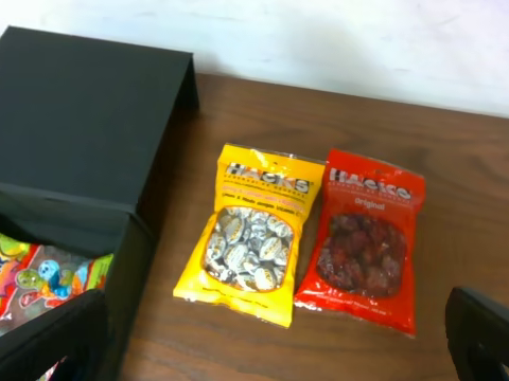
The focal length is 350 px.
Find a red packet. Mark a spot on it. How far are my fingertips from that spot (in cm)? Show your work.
Where the fingertips would meet: pixel (271, 314), depth ≈ 9.5 cm
Red packet: pixel (358, 279), depth ≈ 32.1 cm
Ahead = object depth − fingertip depth = 32.1 − 9.5 = 22.6 cm
Right of the fingertips ≈ 8.1 cm
Down from the fingertips ≈ 5.0 cm
Straight-line distance = √(ahead² + right² + down²) = √(22.6² + 8.1² + 5.0²) = 24.5 cm
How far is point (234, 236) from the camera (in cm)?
33.2
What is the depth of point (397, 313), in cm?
31.2
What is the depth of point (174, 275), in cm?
34.2
